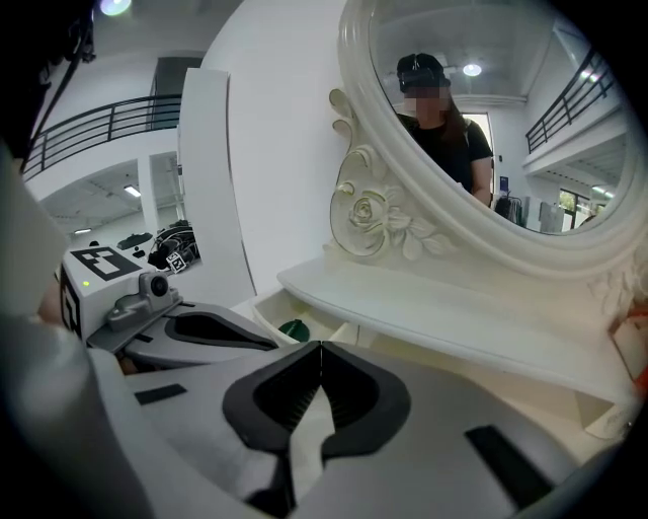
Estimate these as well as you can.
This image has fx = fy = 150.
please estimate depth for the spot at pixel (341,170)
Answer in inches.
Approximately 9.6 in

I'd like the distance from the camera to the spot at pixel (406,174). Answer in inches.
Approximately 6.8 in

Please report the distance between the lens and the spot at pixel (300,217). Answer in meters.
Approximately 0.422 m

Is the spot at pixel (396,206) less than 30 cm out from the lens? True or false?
True

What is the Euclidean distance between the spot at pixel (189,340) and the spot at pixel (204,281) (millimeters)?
Approximately 847 mm

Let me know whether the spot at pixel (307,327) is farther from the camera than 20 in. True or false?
False

